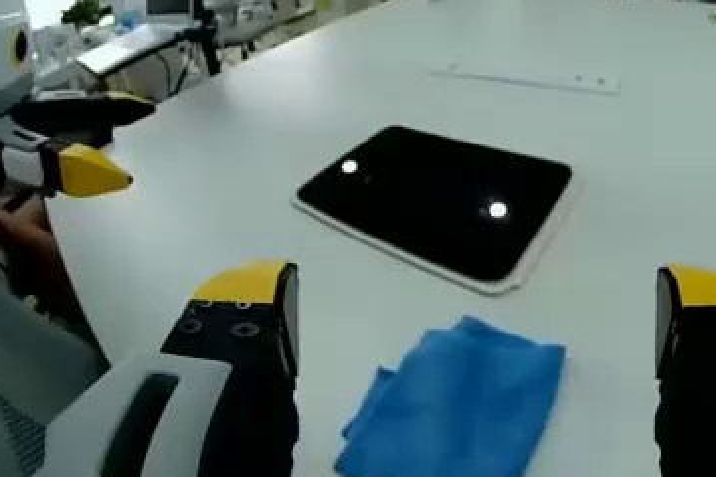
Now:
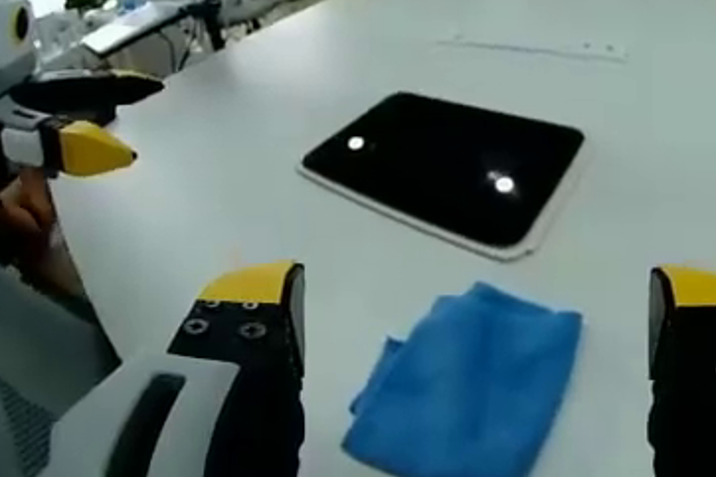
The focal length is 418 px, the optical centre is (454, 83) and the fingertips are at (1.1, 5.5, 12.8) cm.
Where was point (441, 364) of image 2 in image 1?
[430, 394]
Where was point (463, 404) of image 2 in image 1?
[451, 432]
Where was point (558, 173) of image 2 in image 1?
[546, 208]
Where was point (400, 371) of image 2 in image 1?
[390, 399]
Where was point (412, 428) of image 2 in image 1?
[402, 454]
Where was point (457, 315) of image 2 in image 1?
[445, 348]
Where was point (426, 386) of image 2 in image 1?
[415, 414]
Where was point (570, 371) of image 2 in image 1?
[553, 402]
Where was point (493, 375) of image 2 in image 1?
[480, 405]
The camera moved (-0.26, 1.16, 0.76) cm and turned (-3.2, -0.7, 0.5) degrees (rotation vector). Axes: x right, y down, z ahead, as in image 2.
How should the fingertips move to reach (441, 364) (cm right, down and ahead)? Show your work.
In image 1: (430, 394)
Lens distortion: too large to triangulate
Estimated depth ≈ 17.6 cm
Right of the camera ≈ -0.7 cm
Down from the camera ≈ 14.2 cm
From the fingertips = (right, down, depth) - fingertips = (-0.7, 14.2, 17.6) - (1.1, 5.5, 12.8) = (-1.8, 8.7, 4.8) cm
Between the fingers? no
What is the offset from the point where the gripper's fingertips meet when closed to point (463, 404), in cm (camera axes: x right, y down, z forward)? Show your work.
In image 1: (451, 432)
Lens distortion: too large to triangulate
Estimated depth ≈ 15.6 cm
Right of the camera ≈ 0.4 cm
Down from the camera ≈ 15.3 cm
From the fingertips = (right, down, depth) - fingertips = (0.4, 15.3, 15.6) - (1.1, 5.5, 12.8) = (-0.7, 9.8, 2.8) cm
Between the fingers? no
